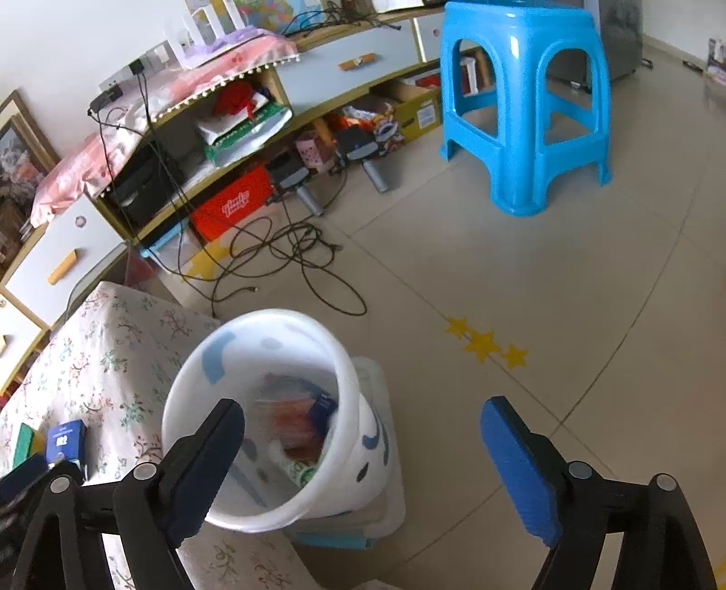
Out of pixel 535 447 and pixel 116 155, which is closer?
pixel 535 447

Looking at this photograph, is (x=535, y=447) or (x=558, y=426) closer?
(x=535, y=447)

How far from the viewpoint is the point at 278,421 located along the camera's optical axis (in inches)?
14.20

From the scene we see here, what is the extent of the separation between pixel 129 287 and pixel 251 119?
1.699ft

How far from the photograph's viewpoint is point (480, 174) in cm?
74.0

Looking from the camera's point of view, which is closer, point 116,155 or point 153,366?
point 153,366

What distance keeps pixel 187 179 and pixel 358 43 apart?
0.598 m

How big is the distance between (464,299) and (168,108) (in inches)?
31.06

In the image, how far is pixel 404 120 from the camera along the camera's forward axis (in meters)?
0.825

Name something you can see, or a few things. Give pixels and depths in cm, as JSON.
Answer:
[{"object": "bin", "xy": [349, 377], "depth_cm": 22.5}, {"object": "cluttered low cabinet", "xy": [190, 149], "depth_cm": 74.9}]

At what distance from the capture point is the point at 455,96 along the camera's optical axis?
24.70 inches

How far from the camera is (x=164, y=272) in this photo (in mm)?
790

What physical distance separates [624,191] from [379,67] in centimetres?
78.6

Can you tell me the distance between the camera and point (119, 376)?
0.918 ft

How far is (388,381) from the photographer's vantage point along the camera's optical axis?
1.713 feet

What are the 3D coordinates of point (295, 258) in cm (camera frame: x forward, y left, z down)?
(73.6, 16.1, -10.9)

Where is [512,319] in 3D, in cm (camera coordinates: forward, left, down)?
(51.9, -26.7, 2.9)

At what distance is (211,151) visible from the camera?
675 mm
